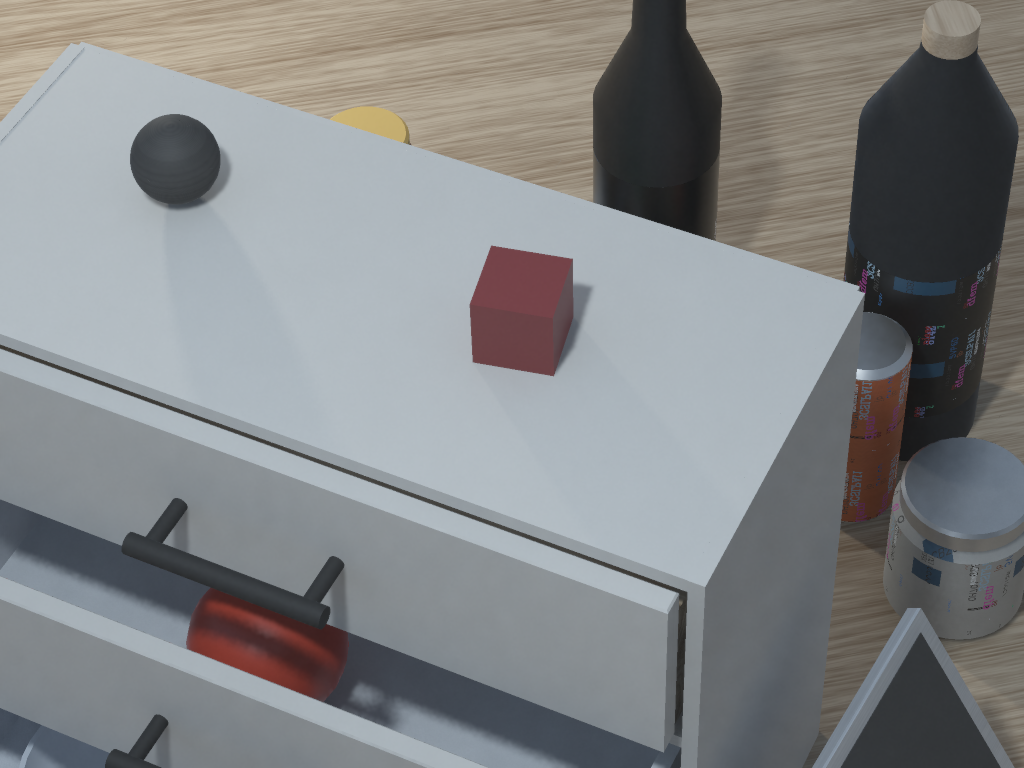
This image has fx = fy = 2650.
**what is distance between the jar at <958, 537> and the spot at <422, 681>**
0.31 m

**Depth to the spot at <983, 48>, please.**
1.86 m

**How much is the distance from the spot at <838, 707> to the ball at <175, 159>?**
0.51 m

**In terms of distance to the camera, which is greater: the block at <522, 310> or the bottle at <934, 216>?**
the bottle

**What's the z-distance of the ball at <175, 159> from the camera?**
1.24 m

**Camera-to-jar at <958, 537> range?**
1.45 m

